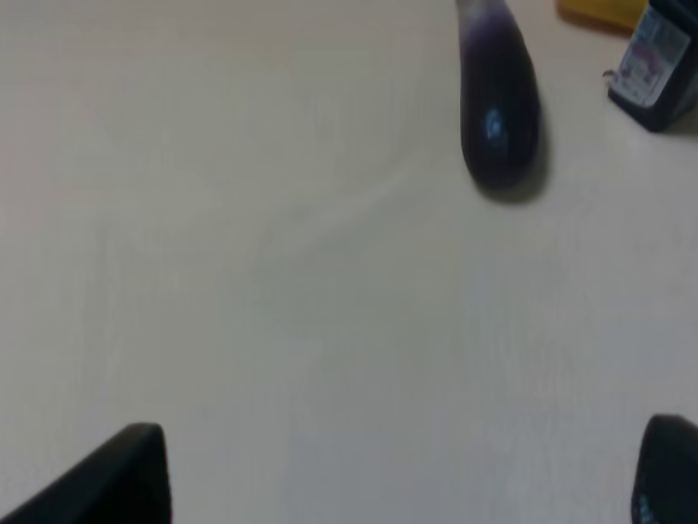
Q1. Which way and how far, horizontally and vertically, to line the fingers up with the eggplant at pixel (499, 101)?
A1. Shift it 57 mm right and 23 mm up.

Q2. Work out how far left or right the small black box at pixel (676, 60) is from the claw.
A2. For the small black box at pixel (676, 60): 140 mm right.

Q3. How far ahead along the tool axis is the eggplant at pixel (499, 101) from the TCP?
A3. I'd say 253 mm.

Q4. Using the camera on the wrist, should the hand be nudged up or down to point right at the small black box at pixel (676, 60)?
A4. Move up in the image.

